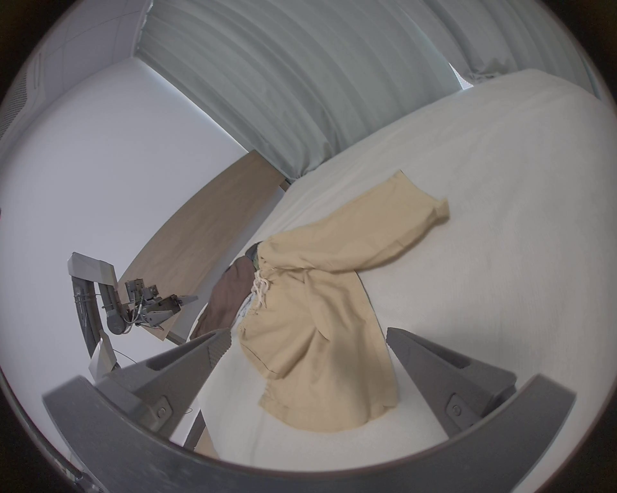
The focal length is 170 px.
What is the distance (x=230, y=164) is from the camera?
119.4 cm

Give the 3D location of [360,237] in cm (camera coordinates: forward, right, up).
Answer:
(25.7, 8.3, 1.5)

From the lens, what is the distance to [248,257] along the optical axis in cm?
62.1

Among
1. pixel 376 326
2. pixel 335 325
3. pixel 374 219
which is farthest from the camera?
pixel 374 219

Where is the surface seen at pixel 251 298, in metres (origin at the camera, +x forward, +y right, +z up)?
(0.476, -0.169, -0.156)

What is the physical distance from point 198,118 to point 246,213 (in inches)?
39.58

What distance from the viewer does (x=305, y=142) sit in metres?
1.118

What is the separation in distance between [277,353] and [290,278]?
166mm

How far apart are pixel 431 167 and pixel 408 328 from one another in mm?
332

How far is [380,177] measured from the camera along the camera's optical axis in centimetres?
41.3

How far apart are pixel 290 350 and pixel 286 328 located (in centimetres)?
5.9

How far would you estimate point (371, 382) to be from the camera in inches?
5.19

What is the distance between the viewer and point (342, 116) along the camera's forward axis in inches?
34.99

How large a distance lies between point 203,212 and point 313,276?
988 millimetres

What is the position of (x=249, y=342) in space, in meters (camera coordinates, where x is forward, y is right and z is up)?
(0.312, -0.123, -0.201)

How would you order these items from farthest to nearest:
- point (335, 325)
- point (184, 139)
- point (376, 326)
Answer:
1. point (184, 139)
2. point (335, 325)
3. point (376, 326)

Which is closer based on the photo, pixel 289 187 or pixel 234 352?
pixel 234 352

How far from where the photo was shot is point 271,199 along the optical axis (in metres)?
1.302

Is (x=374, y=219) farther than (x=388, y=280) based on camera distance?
Yes

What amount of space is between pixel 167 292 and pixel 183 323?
7.86 inches

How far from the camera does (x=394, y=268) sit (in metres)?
0.212

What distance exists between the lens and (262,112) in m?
1.011

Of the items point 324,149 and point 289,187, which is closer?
point 324,149
